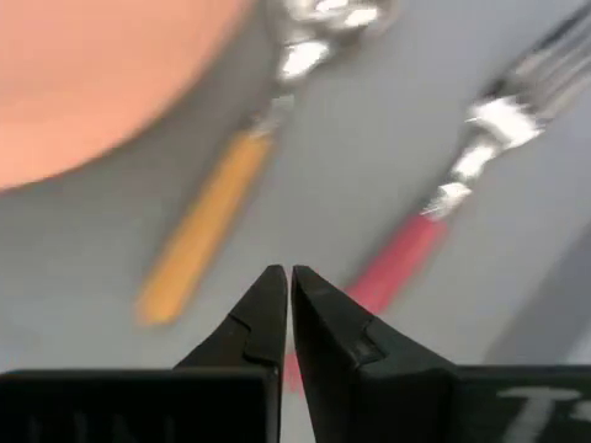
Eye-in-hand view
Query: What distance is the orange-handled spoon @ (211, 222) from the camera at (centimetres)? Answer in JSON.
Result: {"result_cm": 17.6}
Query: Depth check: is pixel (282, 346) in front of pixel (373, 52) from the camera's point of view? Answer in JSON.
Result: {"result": true}
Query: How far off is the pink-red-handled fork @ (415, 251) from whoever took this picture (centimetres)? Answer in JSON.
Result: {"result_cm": 18.3}
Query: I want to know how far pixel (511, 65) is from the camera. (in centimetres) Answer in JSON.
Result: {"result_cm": 17.5}
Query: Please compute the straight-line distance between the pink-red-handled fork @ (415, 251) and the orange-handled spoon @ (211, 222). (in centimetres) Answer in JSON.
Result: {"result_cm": 9.1}
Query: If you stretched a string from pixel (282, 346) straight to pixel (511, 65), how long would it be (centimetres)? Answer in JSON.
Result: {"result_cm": 16.7}
